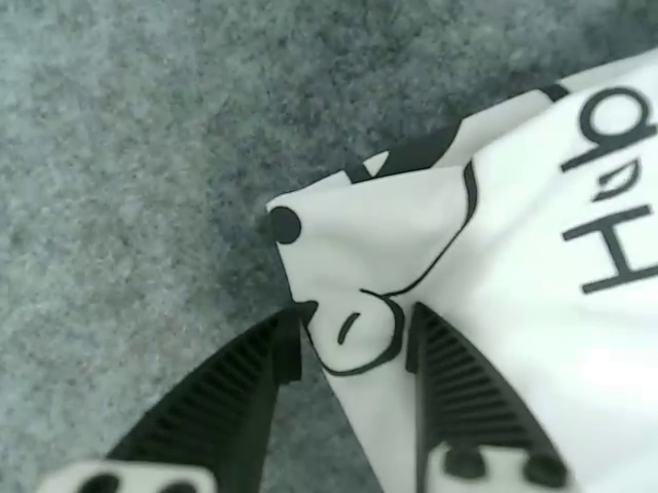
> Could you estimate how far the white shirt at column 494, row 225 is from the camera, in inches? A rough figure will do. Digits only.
4
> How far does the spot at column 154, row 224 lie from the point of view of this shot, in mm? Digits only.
124
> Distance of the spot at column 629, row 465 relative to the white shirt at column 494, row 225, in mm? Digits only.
66
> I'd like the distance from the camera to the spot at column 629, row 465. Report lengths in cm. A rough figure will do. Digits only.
11
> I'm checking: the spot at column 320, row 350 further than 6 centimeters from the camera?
Yes.
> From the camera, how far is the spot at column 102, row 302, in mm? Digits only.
128
